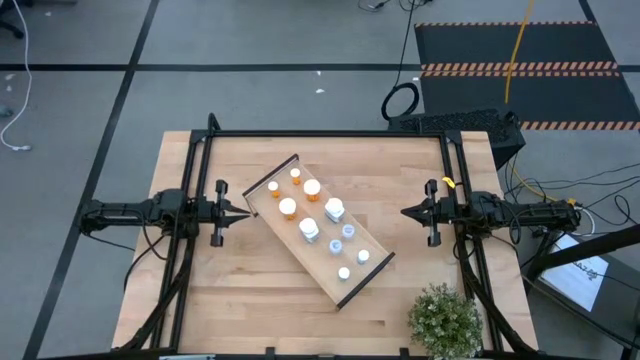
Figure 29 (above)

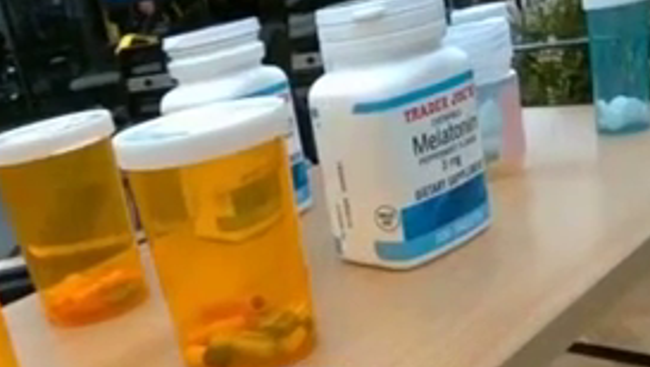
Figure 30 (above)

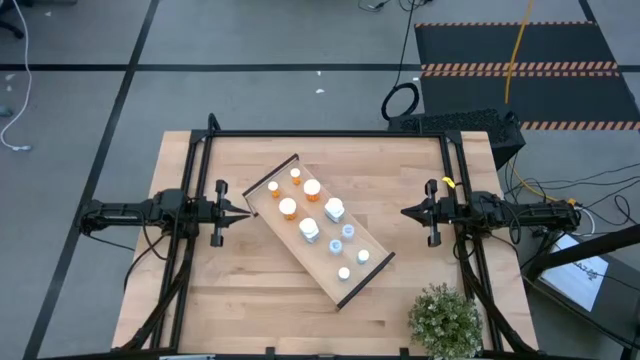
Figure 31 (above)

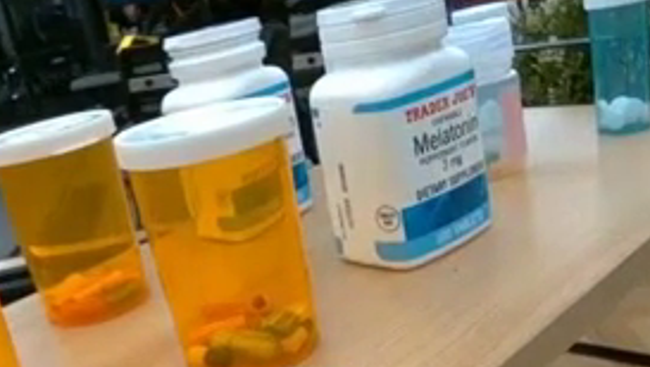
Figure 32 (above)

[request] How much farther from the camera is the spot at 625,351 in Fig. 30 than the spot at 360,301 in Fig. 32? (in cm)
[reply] 21.7 cm
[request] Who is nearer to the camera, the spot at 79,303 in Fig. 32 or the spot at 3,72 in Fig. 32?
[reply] the spot at 79,303 in Fig. 32
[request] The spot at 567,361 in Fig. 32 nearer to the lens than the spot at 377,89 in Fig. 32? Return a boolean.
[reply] false
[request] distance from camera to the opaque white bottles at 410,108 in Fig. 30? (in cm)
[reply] roughly 24.7 cm
